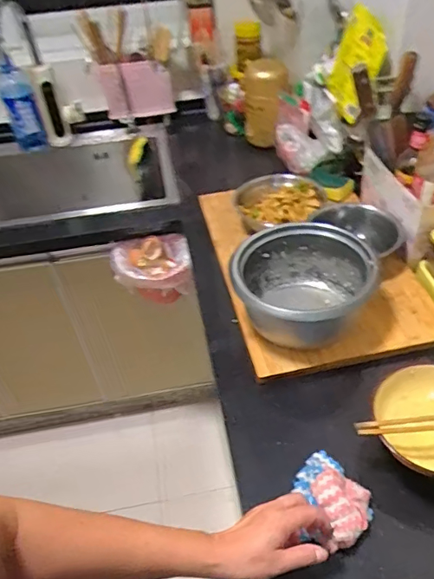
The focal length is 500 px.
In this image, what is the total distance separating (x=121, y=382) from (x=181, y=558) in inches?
44.11

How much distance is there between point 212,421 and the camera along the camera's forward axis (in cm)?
149.7

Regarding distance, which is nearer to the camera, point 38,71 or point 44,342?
point 38,71

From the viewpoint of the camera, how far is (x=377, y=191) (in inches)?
38.70

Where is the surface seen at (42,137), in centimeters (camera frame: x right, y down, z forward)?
(-45.7, -39.1, 139.2)

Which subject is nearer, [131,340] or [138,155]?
[138,155]

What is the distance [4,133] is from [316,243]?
1.025m

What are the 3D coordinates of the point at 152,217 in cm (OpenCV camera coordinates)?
(-13.9, -15.0, 111.2)

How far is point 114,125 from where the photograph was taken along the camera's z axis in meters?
1.412

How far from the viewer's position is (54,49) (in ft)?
4.788

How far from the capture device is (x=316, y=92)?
1120 millimetres

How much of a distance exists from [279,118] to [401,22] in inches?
12.39

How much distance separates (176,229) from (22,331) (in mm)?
659

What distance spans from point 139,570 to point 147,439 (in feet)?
3.707

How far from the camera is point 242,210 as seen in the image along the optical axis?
1.020m

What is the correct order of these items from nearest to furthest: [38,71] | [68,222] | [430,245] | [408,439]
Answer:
[408,439] < [430,245] < [68,222] < [38,71]

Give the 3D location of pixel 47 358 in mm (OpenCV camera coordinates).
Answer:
(-508, 211, 1500)

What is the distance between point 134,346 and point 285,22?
933 mm

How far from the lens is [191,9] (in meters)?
1.413

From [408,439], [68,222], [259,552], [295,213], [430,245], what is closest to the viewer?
[259,552]

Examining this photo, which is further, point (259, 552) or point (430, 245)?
point (430, 245)

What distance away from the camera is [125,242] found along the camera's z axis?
3.713 feet

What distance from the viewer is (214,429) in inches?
58.42
